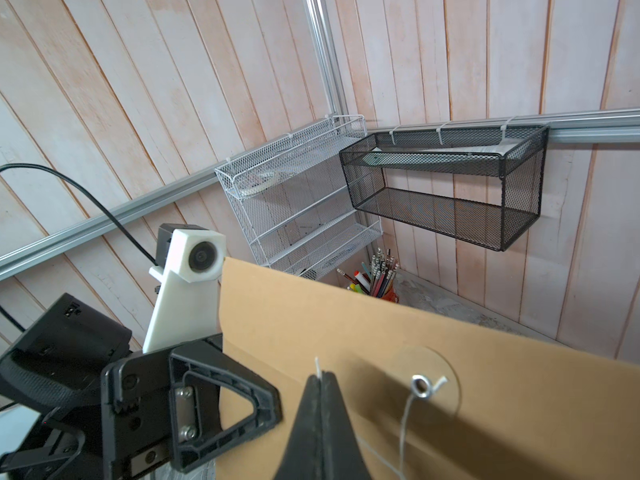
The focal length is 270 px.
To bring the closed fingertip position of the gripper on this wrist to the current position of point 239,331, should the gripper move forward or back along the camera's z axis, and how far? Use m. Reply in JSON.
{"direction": "forward", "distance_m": 0.054}

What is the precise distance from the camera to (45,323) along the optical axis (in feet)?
0.632

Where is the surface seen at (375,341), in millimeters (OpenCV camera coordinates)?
(20, 35, 100)

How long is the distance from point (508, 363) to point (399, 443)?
0.047 meters

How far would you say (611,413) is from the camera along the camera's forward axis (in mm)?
64

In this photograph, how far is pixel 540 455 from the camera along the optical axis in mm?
72

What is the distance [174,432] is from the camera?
0.523ft

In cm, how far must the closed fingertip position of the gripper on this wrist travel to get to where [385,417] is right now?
2.5

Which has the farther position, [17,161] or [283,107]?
[283,107]

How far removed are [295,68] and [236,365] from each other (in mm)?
676

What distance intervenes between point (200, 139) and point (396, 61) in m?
0.439

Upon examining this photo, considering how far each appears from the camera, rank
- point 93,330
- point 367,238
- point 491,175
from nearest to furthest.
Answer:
point 93,330
point 491,175
point 367,238

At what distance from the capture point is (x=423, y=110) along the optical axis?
545 mm

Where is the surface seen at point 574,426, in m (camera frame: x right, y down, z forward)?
(0.065, 0.044, 0.068)

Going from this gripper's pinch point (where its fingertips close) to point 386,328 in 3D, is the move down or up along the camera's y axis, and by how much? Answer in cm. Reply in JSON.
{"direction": "up", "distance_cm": 2.0}

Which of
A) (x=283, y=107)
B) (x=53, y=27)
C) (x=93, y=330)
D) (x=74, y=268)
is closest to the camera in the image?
(x=93, y=330)

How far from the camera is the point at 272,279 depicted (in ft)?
0.433

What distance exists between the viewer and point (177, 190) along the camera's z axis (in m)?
0.552

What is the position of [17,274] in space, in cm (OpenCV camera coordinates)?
(-52.5, 5.6, 47.1)

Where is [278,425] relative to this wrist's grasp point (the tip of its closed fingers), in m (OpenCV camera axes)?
(-0.023, 0.038, 0.041)

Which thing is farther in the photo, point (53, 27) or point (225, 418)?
point (53, 27)

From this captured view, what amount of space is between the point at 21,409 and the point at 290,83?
0.672 meters

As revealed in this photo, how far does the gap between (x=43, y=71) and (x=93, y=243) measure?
275 millimetres

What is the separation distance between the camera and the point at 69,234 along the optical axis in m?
0.476

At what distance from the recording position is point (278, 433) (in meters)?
0.137

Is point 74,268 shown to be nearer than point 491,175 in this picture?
No

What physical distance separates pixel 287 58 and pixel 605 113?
23.29 inches
